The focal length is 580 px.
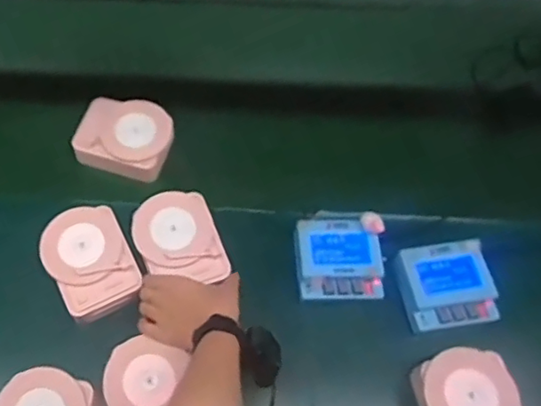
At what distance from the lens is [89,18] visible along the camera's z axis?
0.866 metres

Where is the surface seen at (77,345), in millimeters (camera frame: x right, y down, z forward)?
(-317, 229, 916)

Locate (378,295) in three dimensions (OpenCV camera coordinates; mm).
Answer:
(126, 112, 745)

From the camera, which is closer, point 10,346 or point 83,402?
point 83,402

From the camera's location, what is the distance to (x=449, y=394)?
0.688 metres

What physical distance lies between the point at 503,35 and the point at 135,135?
1.666ft

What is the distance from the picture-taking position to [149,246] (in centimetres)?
71.3

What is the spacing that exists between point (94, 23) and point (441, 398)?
0.702 m

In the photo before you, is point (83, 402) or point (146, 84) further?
point (146, 84)

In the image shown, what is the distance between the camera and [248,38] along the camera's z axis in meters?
0.865

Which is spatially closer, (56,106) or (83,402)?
(83,402)

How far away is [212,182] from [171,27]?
0.847 ft

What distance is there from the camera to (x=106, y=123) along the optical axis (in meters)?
0.800

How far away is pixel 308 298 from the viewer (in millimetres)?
738

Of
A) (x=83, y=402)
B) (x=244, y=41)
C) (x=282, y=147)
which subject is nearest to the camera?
(x=83, y=402)

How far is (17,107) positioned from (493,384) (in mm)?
770

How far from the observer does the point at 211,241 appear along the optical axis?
28.79 inches

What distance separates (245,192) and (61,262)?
0.357 metres

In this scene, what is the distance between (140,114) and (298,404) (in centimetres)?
44.0

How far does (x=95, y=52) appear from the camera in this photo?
2.929 ft

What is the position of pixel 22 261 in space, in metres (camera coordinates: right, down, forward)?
(-0.401, 0.094, 0.889)

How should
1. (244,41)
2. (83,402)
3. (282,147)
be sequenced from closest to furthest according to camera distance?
(83,402) < (244,41) < (282,147)

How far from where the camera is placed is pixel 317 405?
2.369 ft
